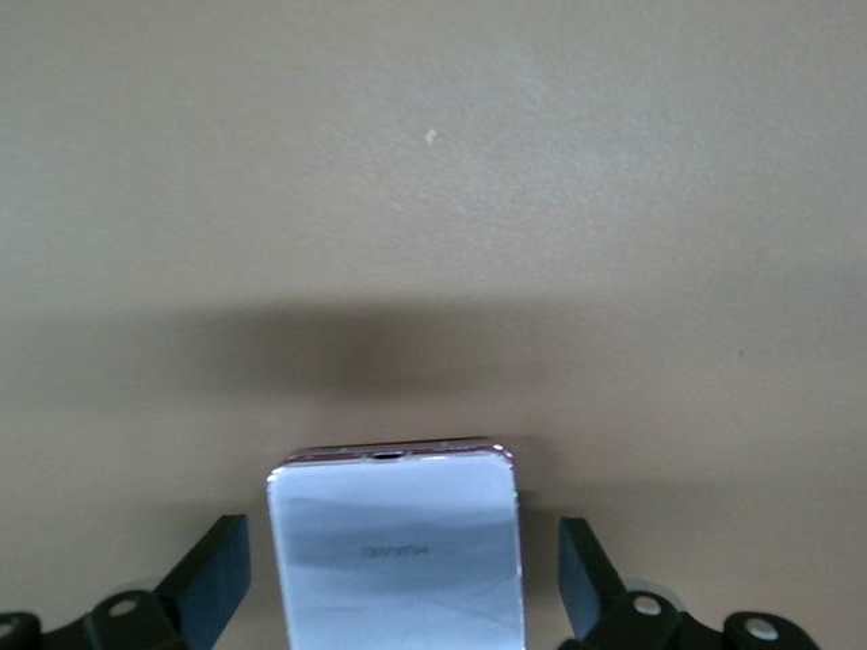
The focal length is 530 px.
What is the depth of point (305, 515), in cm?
15.6
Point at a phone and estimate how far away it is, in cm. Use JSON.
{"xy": [398, 547], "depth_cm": 15.8}
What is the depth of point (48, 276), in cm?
15.8
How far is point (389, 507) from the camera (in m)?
0.16
